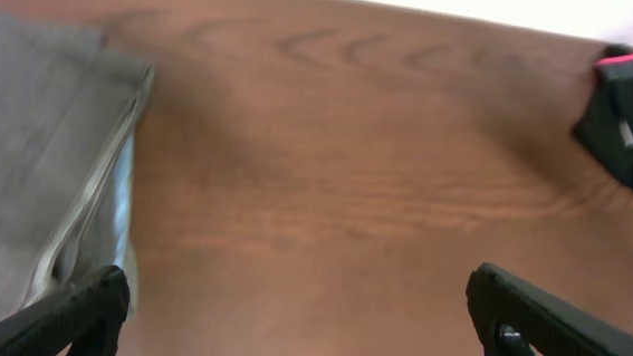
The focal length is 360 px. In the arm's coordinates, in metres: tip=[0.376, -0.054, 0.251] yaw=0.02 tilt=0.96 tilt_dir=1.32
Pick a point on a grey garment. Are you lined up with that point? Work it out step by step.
Grey garment: at (17, 145)
Going straight down, the gripper lands at: (192, 316)
Gap right in the image ~ -0.142 m
Gap up in the image ~ 0.104 m
Image right, in the arm's axes = (cos(yaw), sin(yaw)) = (cos(0.02), sin(0.02)) = (1.000, 0.020)
Image up, in the arm's axes = (-sin(yaw), cos(yaw)) = (-0.020, 1.000)
Move = gap right * image right + gap up * image up = -0.142 * (1.000, 0.020) + 0.104 * (-0.020, 1.000) = (-0.144, 0.101) m
Target = tip + move = (0.376, -0.054) + (-0.144, 0.101) = (0.232, 0.047) m
Distance to move = sqrt((-0.144)**2 + 0.101**2) = 0.176 m
Lined up (within 0.02 m)? 0.176 >= 0.02, so no
